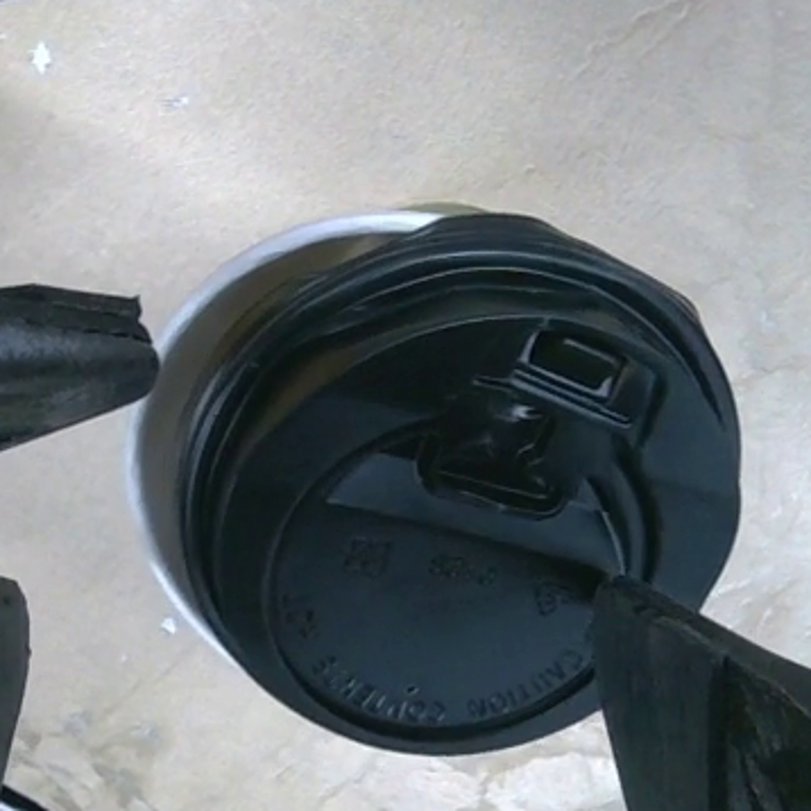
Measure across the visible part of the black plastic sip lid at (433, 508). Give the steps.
Physical size ~ 8.4 cm
Edge pixels: (259, 683), (658, 284)
Apparent size = sqrt((658 - 259)**2 + (683 - 284)**2) = 564 px
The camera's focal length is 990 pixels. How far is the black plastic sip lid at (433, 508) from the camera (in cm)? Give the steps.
Depth = focal length * physical size / apparent size = 990 * 8.4 / 564 = 14.7 cm
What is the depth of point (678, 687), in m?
0.114
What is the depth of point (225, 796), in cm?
33.3
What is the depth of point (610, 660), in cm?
14.0
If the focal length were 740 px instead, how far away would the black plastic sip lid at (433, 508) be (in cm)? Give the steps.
Depth = focal length * physical size / apparent size = 740 * 8.4 / 564 = 11.0 cm
